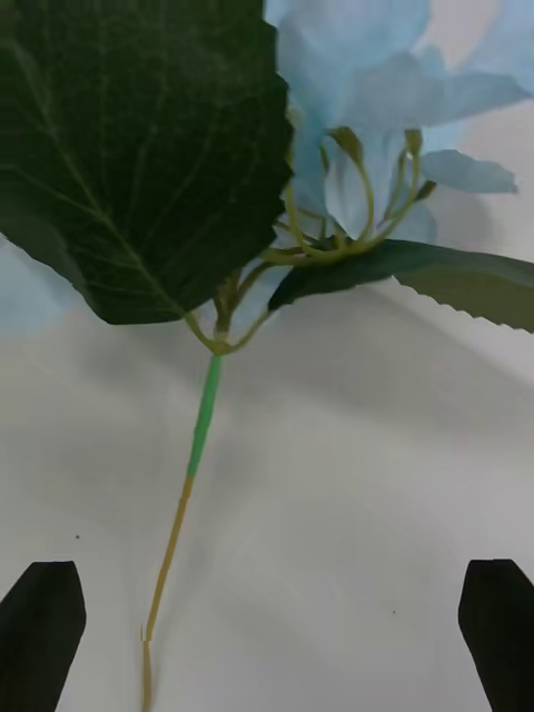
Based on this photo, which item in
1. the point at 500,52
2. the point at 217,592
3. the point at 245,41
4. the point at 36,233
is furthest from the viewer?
the point at 217,592

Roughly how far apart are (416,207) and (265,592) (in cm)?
17.6

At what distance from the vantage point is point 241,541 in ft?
0.64

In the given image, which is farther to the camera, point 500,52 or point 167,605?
point 167,605

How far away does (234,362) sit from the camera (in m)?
0.18

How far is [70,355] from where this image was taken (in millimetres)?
192

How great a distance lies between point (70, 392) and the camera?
195 mm

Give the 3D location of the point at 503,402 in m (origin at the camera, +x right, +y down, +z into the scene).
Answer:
(0.095, 0.017, 0.170)

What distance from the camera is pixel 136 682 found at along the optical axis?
0.715 ft

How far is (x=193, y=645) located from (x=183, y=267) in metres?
0.19

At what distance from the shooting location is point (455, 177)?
0.499 feet

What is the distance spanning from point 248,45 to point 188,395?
0.14 metres

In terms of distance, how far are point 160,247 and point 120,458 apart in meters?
0.13

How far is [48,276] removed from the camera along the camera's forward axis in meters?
0.18

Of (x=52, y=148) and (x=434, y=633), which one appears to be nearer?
(x=52, y=148)

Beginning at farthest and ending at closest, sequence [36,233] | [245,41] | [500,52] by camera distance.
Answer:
[500,52] > [36,233] > [245,41]

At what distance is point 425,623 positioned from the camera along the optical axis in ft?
0.63

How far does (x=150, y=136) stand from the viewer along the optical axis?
0.268ft

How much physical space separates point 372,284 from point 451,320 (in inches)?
1.31

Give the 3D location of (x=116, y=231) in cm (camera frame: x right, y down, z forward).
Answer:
(-3.2, -2.8, 9.7)

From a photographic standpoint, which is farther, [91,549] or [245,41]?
[91,549]

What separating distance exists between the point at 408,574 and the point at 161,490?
0.11m

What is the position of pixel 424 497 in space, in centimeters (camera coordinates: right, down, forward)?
(6.8, 5.8, 18.1)
